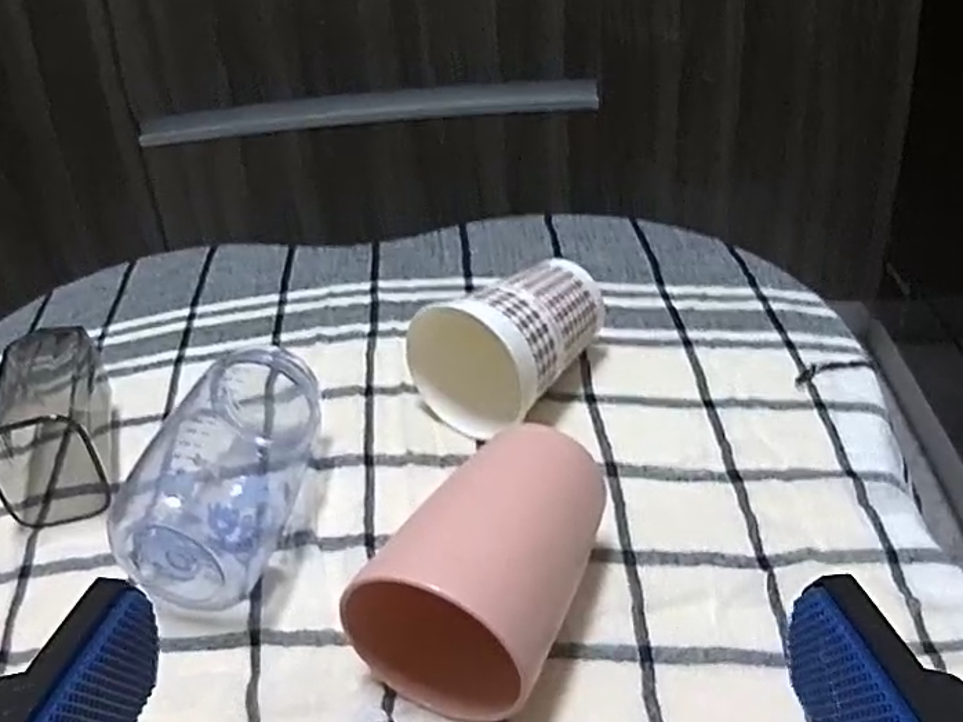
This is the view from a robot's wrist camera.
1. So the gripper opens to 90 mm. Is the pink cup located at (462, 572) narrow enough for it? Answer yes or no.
yes
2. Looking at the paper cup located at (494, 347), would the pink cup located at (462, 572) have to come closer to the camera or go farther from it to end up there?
farther
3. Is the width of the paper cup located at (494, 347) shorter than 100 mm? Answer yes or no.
yes
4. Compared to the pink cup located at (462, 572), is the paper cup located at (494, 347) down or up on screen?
up
